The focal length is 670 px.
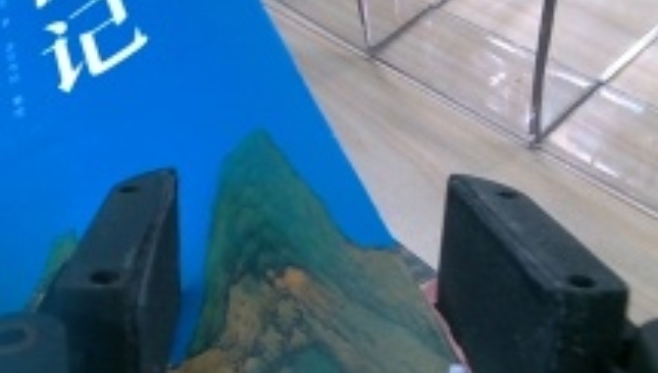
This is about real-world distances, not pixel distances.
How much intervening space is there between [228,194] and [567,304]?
54 mm

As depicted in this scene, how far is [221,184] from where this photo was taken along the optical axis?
108 millimetres

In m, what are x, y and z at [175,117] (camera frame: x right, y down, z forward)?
(-0.030, -0.014, 0.128)

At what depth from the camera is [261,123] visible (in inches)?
4.77

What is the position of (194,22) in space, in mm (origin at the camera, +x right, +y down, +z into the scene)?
(-30, -36, 143)

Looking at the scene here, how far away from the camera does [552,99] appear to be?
0.841ft

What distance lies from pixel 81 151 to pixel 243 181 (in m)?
0.044

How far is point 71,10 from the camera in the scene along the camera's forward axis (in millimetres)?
158

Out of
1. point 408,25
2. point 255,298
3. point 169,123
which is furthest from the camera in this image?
point 408,25

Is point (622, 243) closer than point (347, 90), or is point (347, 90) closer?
point (622, 243)

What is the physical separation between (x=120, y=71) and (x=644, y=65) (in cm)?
20.2

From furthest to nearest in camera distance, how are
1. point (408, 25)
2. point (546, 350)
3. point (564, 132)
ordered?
point (408, 25) > point (564, 132) > point (546, 350)

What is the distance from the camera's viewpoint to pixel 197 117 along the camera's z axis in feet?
0.406

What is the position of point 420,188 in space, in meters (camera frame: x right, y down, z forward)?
(0.031, 0.001, 0.239)

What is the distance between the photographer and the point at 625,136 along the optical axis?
9.52 inches

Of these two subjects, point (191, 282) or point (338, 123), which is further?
point (338, 123)

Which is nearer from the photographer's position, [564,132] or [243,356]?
[243,356]

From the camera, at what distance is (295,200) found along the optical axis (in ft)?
0.355

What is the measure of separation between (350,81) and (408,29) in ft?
0.124

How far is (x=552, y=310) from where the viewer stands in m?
0.073

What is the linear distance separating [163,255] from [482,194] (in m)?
0.044

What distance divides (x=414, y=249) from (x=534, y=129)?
61 mm

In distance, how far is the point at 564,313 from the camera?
0.072 meters
